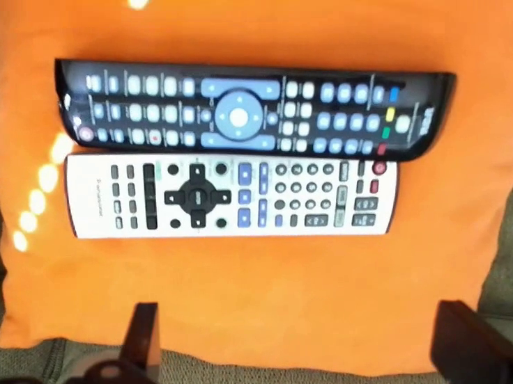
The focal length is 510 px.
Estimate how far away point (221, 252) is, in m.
0.333
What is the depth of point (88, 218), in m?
0.316
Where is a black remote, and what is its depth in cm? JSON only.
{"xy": [241, 115], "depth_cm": 27.9}
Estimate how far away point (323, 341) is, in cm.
37.2
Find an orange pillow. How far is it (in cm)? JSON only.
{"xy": [261, 292], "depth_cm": 34.7}
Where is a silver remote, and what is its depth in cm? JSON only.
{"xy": [235, 194], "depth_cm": 30.9}
